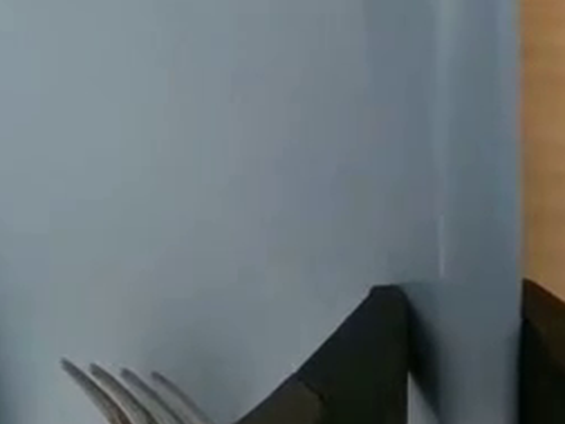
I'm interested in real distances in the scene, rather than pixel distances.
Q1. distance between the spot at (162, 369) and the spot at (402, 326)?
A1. 5.4 cm

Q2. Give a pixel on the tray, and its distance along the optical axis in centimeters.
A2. (474, 117), 9.3 cm

